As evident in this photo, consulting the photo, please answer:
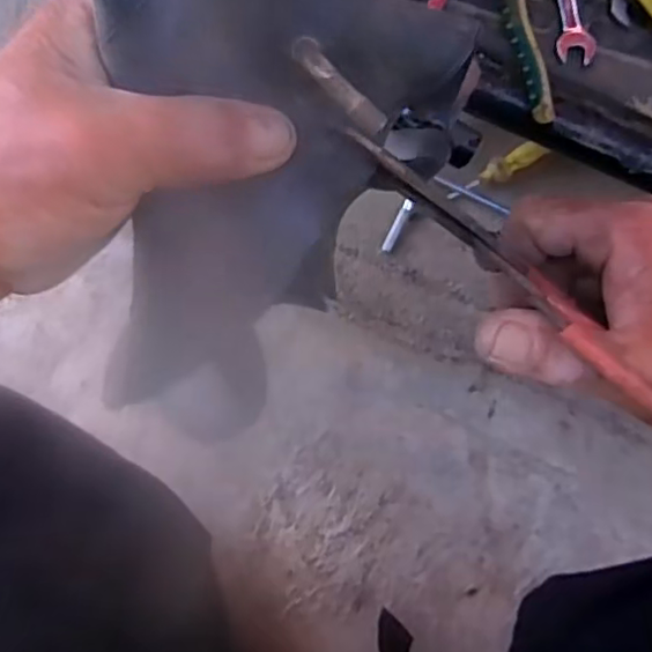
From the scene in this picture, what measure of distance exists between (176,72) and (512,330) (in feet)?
0.45

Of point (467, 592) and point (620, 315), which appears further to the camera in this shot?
point (467, 592)

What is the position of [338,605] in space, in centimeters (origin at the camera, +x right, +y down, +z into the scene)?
(1.0, 24.2, 67.3)

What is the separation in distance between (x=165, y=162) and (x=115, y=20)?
1.60 inches

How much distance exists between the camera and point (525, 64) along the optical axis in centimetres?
44.7

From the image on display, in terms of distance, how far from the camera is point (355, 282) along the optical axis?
0.75 metres

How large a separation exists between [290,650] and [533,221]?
50.9 cm

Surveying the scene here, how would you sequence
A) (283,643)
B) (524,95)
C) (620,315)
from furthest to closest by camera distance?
(283,643) → (524,95) → (620,315)

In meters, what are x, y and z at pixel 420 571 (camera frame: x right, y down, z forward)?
(0.085, 0.218, 0.688)

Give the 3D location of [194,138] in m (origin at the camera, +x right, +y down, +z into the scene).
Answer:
(-0.038, -0.054, 0.199)

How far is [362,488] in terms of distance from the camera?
0.70 meters

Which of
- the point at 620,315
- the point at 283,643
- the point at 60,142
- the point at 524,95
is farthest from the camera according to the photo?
the point at 283,643

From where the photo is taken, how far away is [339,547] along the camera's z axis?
2.245ft

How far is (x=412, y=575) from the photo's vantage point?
68.6cm

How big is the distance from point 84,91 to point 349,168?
0.08 meters

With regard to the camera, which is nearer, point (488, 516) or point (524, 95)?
point (524, 95)

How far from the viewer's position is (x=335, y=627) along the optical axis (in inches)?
26.34

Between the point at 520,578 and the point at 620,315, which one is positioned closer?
the point at 620,315

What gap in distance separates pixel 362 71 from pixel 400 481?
0.53m

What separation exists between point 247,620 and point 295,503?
0.10 meters

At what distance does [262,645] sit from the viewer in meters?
0.66

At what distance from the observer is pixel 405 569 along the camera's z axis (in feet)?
2.25

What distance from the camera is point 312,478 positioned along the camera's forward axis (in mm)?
693
